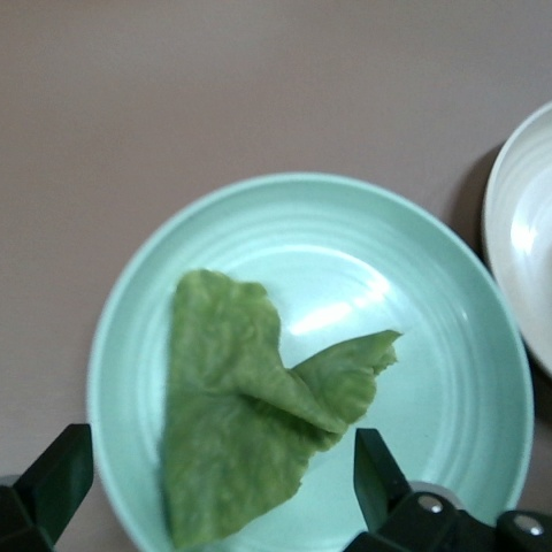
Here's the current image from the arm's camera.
In the comparison of the green lettuce and the mint green plate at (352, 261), the gripper's nearest is the green lettuce.
